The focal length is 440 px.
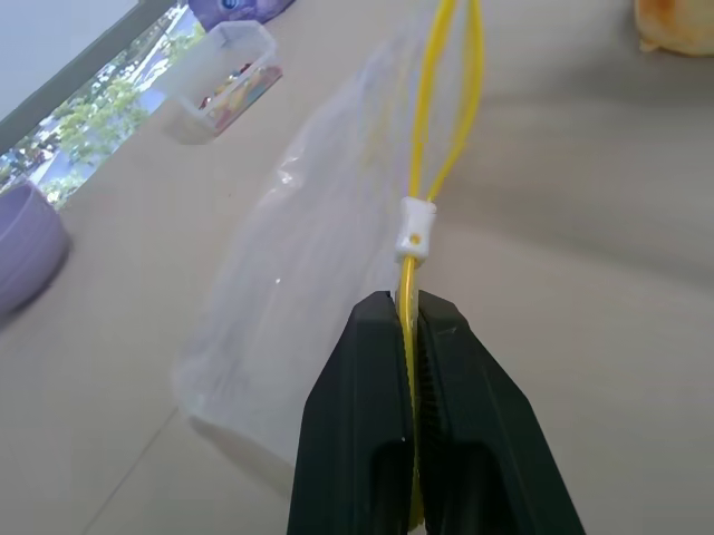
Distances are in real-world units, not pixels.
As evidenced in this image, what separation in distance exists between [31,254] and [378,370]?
1.132 feet

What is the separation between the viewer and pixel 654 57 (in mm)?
189

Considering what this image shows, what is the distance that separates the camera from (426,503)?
0.224 feet

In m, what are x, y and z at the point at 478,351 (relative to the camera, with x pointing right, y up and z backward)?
(0.020, -0.013, -0.072)

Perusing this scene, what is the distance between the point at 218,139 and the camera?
36.3 centimetres

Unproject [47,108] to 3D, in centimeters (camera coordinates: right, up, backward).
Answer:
(-40.3, 21.2, -56.4)

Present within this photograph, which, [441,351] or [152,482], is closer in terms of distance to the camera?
[441,351]

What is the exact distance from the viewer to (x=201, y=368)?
0.661ft

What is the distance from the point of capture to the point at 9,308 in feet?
1.121

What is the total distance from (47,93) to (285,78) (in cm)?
39.2

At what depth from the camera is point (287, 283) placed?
207 millimetres

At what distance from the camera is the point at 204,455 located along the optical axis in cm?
17.6

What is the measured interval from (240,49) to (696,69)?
0.380m

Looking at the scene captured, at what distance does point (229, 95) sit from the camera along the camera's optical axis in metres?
0.367

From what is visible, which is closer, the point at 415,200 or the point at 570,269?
the point at 415,200

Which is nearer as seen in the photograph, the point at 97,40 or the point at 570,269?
the point at 570,269

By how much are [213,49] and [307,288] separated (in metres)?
0.355
